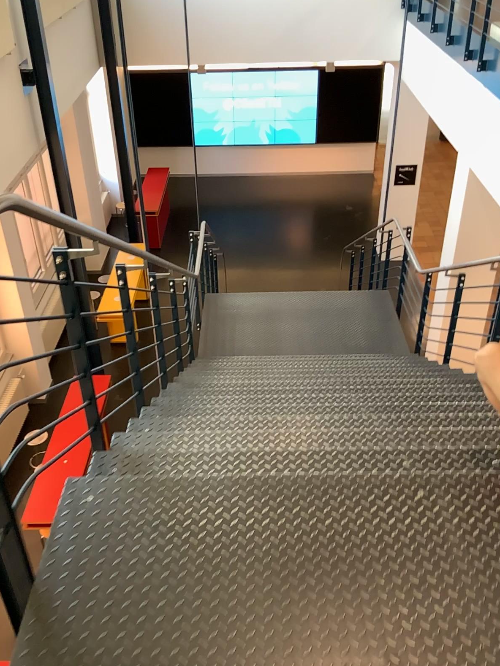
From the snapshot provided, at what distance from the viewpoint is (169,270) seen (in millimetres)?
3797

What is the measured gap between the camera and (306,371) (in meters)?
4.80

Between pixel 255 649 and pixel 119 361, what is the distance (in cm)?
194

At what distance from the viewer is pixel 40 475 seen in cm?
192

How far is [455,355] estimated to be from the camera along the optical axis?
191 inches

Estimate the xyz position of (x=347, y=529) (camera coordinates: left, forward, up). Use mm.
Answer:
(-274, 1891, -552)

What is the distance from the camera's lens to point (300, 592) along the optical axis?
5.65ft

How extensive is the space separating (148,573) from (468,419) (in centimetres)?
179

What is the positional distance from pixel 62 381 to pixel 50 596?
34.9 inches

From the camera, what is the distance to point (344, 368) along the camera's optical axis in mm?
4937

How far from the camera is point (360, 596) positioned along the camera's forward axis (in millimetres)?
1716

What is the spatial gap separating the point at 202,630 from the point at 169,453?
0.79 m

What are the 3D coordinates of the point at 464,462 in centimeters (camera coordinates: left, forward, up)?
(-73, 229, -44)

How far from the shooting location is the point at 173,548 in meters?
1.84

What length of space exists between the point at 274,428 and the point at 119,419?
762 millimetres

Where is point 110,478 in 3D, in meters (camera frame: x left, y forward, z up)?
(0.43, 2.08, -0.45)

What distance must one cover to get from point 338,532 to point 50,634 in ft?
2.59

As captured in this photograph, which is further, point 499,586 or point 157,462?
point 157,462

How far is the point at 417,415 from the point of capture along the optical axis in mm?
3157
